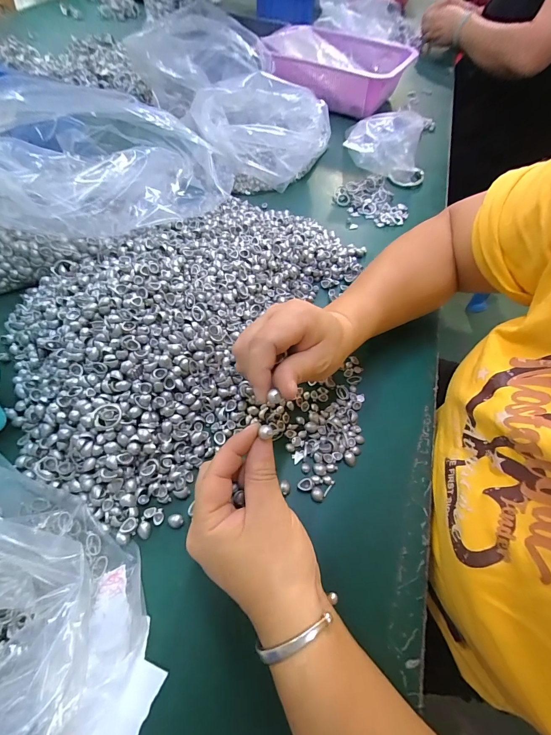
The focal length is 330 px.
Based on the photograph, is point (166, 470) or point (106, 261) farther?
point (106, 261)

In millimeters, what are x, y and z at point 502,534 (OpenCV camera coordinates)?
(134, 99, 195)

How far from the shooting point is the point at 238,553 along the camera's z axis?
0.183 m

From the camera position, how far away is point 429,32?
79.3 cm

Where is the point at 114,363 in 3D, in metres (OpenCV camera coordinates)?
(-0.144, -0.003, 0.296)

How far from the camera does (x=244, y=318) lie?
1.167 feet

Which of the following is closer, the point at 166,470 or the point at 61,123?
the point at 166,470

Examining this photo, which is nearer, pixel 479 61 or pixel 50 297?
pixel 50 297

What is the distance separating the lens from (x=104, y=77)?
2.271 feet

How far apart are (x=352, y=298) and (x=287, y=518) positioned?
0.650 feet

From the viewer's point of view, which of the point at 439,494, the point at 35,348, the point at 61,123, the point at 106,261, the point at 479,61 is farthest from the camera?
the point at 479,61

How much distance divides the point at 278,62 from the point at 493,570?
0.795 meters

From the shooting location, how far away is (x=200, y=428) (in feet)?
1.002

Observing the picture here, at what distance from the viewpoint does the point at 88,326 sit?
312 millimetres

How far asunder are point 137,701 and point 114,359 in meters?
0.241

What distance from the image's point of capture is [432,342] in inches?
14.40

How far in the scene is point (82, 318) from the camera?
31.7 cm

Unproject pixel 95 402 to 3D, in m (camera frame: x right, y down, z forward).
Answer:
(-0.155, 0.030, 0.283)

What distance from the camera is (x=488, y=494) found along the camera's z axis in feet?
0.721

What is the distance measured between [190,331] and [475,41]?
1.019 metres

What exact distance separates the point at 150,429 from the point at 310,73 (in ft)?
2.305

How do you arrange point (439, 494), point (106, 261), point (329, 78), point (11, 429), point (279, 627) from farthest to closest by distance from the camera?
point (329, 78), point (106, 261), point (11, 429), point (439, 494), point (279, 627)

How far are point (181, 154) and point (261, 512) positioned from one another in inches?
20.06
